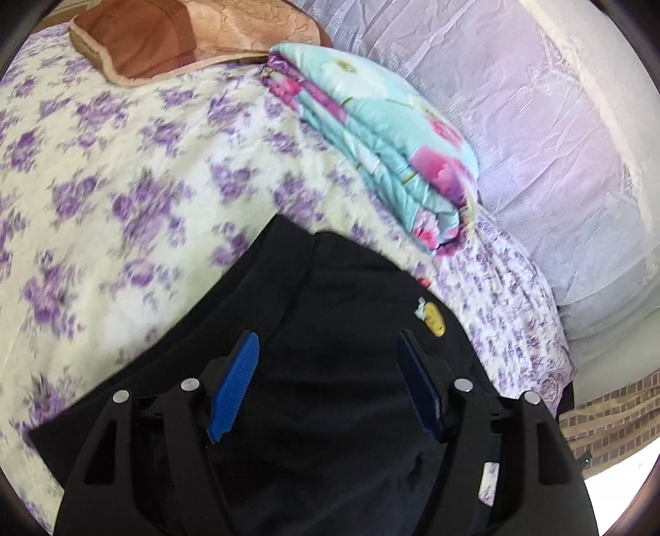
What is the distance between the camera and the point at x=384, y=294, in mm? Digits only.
227

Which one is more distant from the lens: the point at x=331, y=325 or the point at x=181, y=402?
point at x=331, y=325

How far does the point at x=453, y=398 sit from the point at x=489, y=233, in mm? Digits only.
695

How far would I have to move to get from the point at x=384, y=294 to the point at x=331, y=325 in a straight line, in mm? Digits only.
68

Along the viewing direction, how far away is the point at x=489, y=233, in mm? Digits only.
603

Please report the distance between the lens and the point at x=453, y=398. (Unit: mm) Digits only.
68

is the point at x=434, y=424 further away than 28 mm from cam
yes

